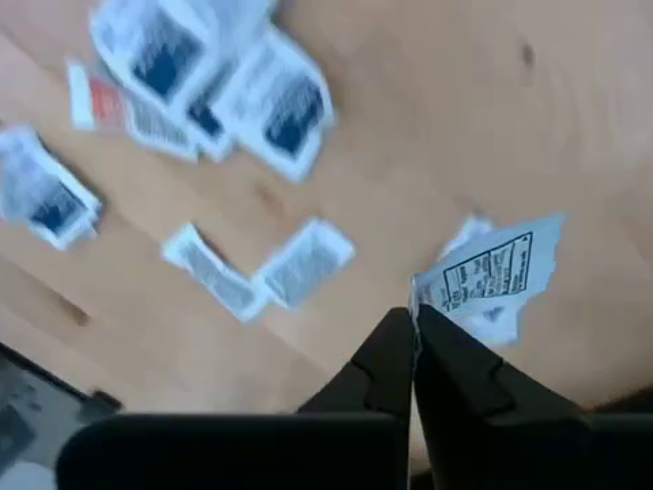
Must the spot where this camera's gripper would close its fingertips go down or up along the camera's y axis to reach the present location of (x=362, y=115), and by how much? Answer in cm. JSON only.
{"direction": "up", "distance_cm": 7.5}

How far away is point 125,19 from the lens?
0.600 feet

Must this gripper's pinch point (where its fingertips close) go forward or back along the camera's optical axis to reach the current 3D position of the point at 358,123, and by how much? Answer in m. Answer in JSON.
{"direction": "forward", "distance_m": 0.082}

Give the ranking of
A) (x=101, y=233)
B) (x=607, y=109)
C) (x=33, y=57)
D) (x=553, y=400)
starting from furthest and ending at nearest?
(x=101, y=233) > (x=33, y=57) > (x=607, y=109) > (x=553, y=400)

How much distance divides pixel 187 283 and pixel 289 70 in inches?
5.73

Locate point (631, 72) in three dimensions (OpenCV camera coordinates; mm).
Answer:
(114, -64, 154)

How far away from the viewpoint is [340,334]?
0.264 meters

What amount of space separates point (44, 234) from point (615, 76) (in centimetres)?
29.4

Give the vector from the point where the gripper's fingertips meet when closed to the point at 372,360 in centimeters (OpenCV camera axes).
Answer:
(-1.2, 0.0, -3.4)

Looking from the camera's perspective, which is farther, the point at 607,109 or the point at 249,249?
the point at 249,249

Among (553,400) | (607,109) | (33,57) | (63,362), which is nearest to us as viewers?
(553,400)

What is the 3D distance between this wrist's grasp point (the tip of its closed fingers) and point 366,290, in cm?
13.3

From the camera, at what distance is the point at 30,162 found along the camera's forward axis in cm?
23.6

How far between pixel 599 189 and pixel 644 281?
0.198 ft

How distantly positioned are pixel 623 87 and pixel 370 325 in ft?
0.553

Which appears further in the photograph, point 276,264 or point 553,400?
point 276,264

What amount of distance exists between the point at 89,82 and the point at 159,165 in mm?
46

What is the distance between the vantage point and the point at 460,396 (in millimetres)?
63

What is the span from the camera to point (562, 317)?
0.227m

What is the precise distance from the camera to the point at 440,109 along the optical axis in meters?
0.179

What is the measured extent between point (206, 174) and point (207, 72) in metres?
0.052

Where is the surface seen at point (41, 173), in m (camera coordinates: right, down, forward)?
(-0.145, -0.037, 0.238)

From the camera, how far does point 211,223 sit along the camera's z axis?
0.240m

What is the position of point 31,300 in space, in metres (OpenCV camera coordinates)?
(-0.197, 0.037, 0.312)

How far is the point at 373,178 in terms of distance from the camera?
20.3 centimetres

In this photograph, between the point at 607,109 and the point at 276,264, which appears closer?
the point at 607,109

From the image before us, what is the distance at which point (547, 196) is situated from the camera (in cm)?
18.8
